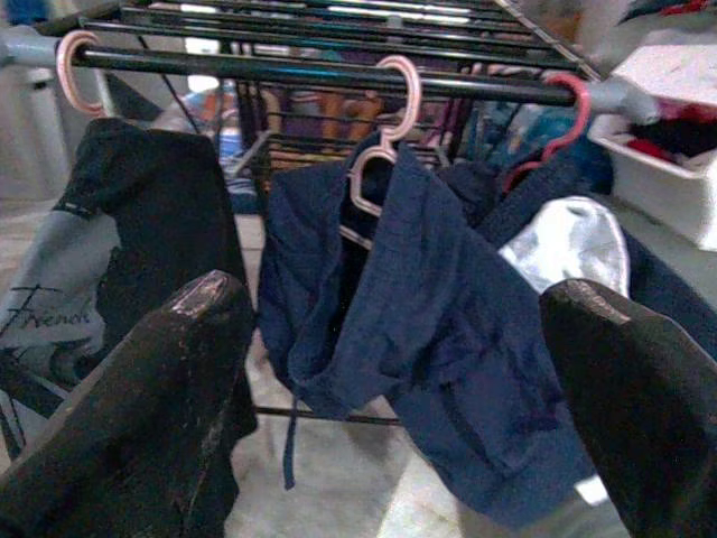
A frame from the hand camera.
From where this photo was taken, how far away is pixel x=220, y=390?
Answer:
I'd say 85 mm.
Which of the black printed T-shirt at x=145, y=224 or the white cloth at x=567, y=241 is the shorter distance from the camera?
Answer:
Going with the white cloth.
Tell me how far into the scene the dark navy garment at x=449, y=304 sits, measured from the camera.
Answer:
The dark navy garment at x=449, y=304 sits about 329 mm away.
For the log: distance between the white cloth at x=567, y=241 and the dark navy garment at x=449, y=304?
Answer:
I get 100 mm.
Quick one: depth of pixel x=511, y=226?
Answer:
About 360 mm.
